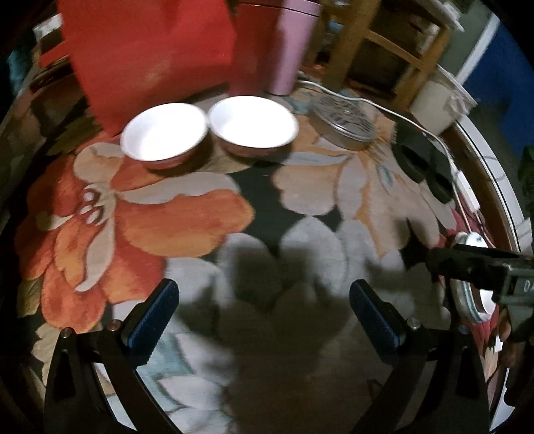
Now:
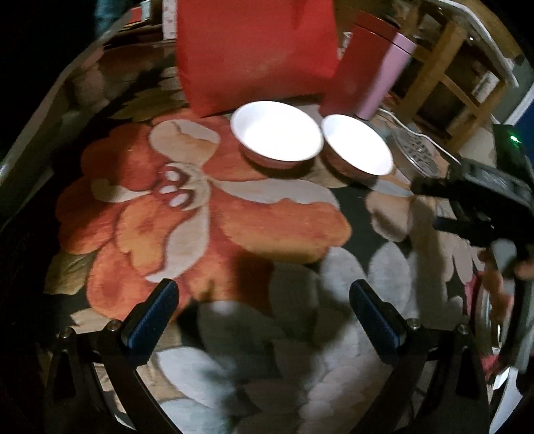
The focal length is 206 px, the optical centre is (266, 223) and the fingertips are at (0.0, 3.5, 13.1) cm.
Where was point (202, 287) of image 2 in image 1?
[114, 290]
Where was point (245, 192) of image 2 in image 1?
[142, 197]
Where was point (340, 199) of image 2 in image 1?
[242, 182]
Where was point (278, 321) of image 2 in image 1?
[181, 317]
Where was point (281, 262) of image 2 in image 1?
[176, 257]
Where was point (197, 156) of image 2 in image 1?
[107, 173]
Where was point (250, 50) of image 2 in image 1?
[133, 65]
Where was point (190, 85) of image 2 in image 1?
[95, 111]
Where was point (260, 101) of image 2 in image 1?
[150, 109]
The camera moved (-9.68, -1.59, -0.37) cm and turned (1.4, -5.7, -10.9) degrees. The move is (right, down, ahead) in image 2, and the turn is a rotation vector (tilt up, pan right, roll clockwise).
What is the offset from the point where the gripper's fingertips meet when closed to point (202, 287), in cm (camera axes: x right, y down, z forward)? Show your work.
In image 1: (114, 290)
Lens distortion: too large to triangulate
Depth by eye: about 18.6 cm
Right of the camera: about -6.2 cm
Down from the camera: about 6.2 cm
Offset = (right, down, depth) - fingertips = (-6.2, 6.2, 18.6) - (0.0, 3.5, 13.1) = (-6.2, 2.7, 5.5) cm
Is that point where the fingertips would close? no
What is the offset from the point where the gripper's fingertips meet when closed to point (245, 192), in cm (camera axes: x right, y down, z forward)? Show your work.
In image 1: (142, 197)
Lens distortion: too large to triangulate
Depth by eye: about 23.8 cm
Right of the camera = (x - centre x) * depth / focal length = (245 - 266) * 23.8 / 206 = -2.4 cm
Down from the camera = (y - centre y) * depth / focal length = (192 - 223) * 23.8 / 206 = -3.6 cm
Offset = (right, down, depth) - fingertips = (-2.4, -3.6, 23.8) - (0.0, 3.5, 13.1) = (-2.4, -7.1, 10.7) cm
Is that point where the fingertips would close? no
